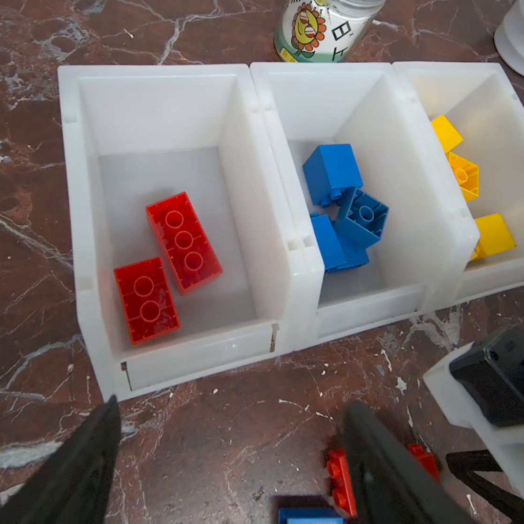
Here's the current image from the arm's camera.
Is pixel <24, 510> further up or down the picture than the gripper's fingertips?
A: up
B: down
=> B
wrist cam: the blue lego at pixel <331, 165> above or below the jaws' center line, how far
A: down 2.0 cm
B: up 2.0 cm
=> B
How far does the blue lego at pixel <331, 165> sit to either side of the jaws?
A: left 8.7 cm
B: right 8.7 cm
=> B
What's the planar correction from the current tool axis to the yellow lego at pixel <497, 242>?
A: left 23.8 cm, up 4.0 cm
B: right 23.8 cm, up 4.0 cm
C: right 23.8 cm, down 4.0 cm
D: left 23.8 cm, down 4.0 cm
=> C
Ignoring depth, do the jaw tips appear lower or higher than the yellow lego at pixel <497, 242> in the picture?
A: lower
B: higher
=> A
